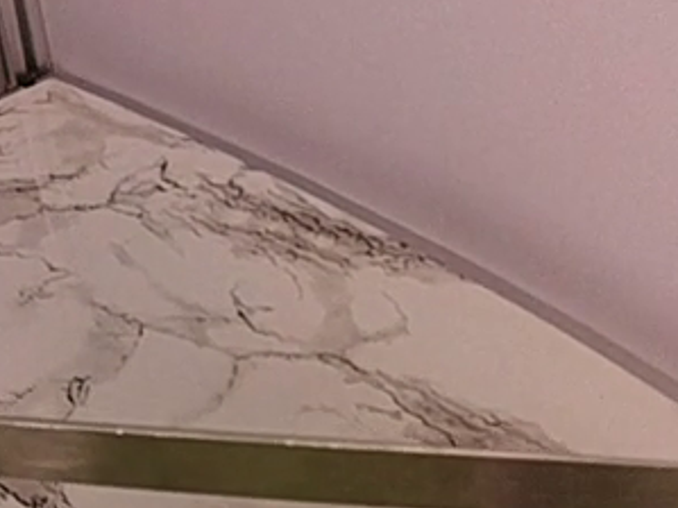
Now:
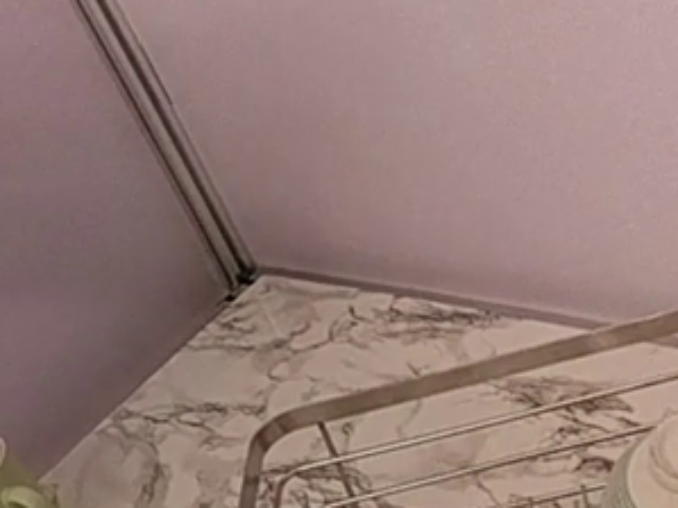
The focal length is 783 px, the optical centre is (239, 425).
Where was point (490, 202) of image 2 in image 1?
[485, 56]
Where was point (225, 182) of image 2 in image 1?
out of view
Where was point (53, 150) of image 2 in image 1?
out of view
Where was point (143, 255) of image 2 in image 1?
out of view
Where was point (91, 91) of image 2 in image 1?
out of view
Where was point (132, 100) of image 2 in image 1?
out of view
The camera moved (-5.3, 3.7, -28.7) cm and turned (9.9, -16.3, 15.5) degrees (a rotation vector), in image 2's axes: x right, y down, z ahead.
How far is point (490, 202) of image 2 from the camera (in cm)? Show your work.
Match in image 1: (485, 56)
Lens distortion: too large to triangulate
Estimated depth ≈ 55.0 cm
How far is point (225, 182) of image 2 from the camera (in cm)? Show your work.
Match in image 1: out of view, so can't triangulate
Estimated depth ≈ 78.6 cm
